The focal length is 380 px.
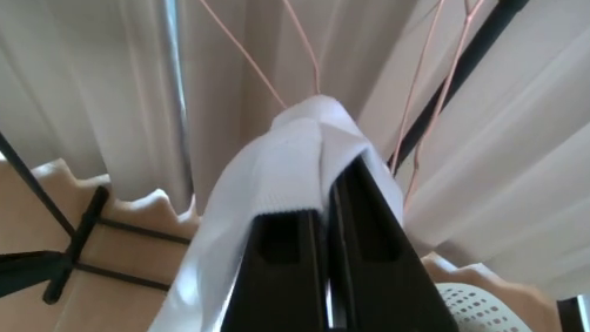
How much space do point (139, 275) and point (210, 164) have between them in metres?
0.489

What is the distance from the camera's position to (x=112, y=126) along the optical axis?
1.002m

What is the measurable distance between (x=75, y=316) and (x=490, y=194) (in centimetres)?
124.2

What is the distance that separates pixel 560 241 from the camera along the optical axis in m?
1.122

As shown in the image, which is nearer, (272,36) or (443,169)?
(272,36)

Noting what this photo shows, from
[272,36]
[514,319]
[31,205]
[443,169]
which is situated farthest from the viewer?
[31,205]

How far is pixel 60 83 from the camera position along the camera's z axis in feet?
3.036

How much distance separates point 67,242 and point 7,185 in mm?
329

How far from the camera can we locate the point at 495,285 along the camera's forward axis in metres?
1.457

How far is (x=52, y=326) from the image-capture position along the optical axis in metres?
1.135

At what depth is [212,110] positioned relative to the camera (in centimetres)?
88.8

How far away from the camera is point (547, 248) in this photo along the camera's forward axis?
117.6 centimetres

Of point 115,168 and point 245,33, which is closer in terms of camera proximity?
point 245,33

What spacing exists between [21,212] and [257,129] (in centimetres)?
96.5

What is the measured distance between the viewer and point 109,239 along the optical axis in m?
1.298

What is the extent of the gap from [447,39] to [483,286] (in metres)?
1.132

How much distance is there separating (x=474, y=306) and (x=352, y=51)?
890mm

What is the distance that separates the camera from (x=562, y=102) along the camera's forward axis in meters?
0.700

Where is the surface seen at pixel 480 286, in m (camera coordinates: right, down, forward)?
(0.690, 0.451, 1.441)

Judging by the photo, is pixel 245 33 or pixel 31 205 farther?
pixel 31 205

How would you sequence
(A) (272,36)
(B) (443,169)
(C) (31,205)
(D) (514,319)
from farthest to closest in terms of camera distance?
(C) (31,205)
(D) (514,319)
(B) (443,169)
(A) (272,36)

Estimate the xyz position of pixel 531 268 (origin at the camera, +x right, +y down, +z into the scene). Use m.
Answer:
(0.812, 0.350, 1.325)

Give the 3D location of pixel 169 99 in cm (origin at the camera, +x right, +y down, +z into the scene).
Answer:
(-27.7, -14.8, 83.9)
